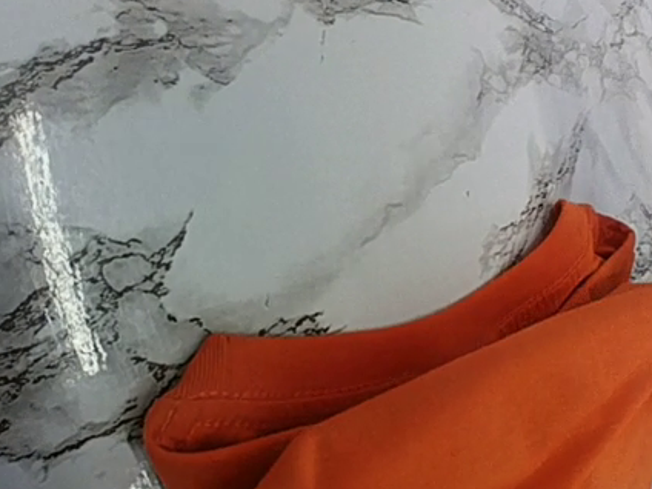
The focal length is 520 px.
what is distance of point (305, 151) to the camera
[A] 654 millimetres
[B] 317 millimetres
[C] 75 millimetres
[D] 154 millimetres
D

what is distance of point (537, 5) to the camera
[A] 114 millimetres
[B] 240 millimetres
[C] 502 millimetres
[D] 55 millimetres
B

what is distance of point (594, 142) to the camera
[A] 135 millimetres
[B] 263 millimetres
[C] 511 millimetres
B

what is distance of point (479, 305) to the camera
[A] 361 millimetres
[B] 190 millimetres
B

what is distance of point (120, 14) to the camera
[A] 123 millimetres
[B] 62 millimetres
A

what is distance of point (60, 129) to the camera
[A] 73 millimetres
[B] 114 millimetres
B

In the actual world, point (479, 305) is how far from point (331, 226)?
[A] 71 millimetres
[B] 35 millimetres
A

does point (331, 226) exceed 100 millimetres in distance from the camera
[A] Yes
[B] No
A

